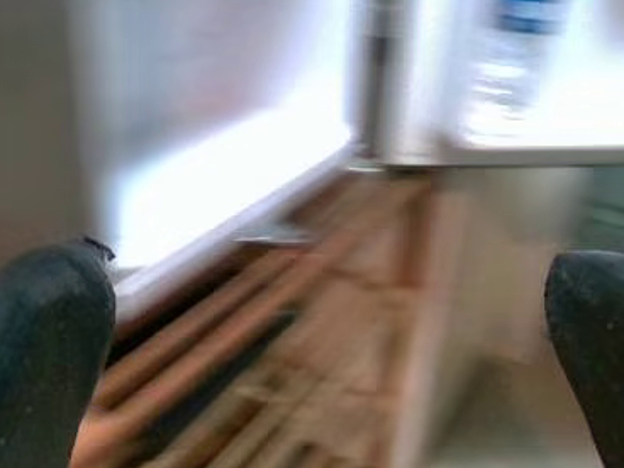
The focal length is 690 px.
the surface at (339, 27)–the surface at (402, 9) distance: 0.064 metres
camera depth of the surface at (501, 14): 0.607 metres
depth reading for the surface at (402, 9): 0.640 metres
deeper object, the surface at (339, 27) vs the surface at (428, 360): the surface at (428, 360)
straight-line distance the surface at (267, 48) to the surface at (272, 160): 0.138 metres
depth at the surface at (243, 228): 0.557 metres
